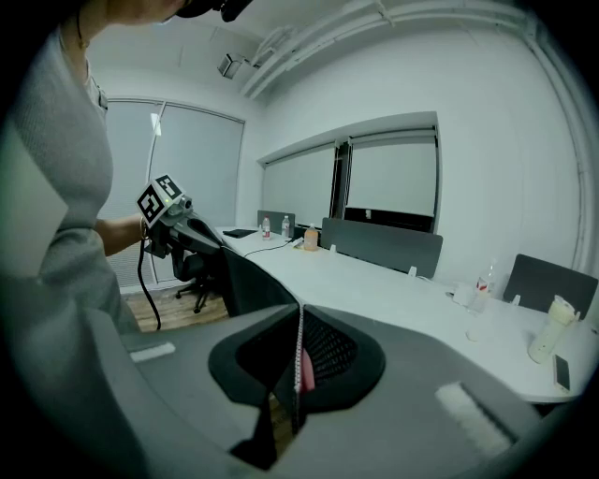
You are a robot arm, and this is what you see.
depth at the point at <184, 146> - 48.7 in
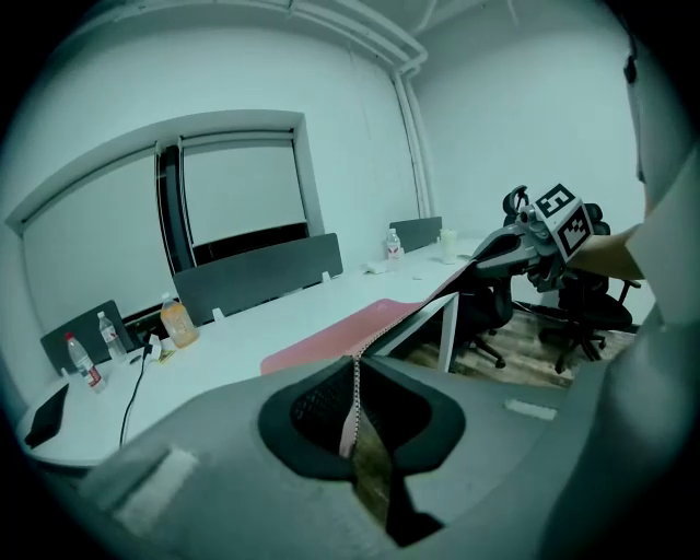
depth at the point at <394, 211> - 49.2 in
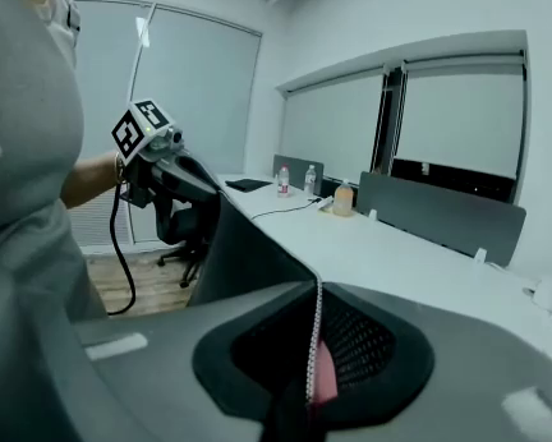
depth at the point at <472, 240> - 20.0 in
